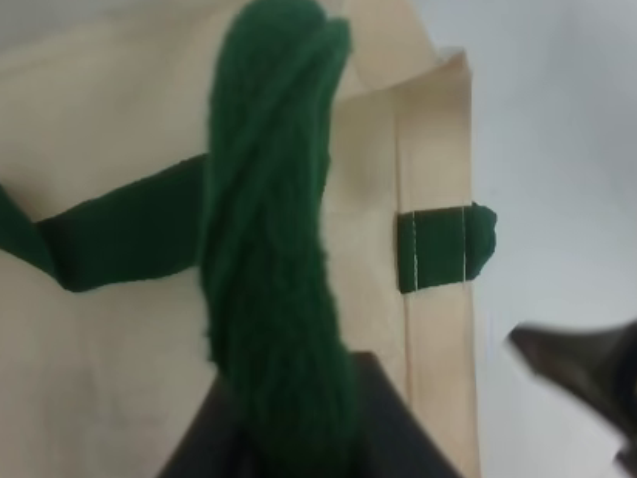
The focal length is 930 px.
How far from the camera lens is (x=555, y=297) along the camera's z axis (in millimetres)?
500

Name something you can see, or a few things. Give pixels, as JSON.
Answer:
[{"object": "twisted strap", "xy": [274, 251]}]

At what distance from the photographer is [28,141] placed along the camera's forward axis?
1.438 feet

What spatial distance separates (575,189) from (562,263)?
1.64 inches

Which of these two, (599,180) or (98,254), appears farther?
(599,180)

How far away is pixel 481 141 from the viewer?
502 mm

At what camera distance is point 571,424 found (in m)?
0.49

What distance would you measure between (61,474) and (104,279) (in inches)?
3.43

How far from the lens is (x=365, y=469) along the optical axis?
0.09m

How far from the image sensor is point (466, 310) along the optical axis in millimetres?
485

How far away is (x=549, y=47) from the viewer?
1.711 feet

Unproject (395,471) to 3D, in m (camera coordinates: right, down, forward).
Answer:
(0.007, 0.022, 0.093)

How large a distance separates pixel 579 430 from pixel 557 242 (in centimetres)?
9.6

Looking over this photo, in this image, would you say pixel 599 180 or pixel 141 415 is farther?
pixel 599 180

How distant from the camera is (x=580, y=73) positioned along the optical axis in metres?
0.52

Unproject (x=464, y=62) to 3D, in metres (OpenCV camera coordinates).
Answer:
(0.079, -0.095, 0.507)

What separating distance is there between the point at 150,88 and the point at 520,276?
214 mm
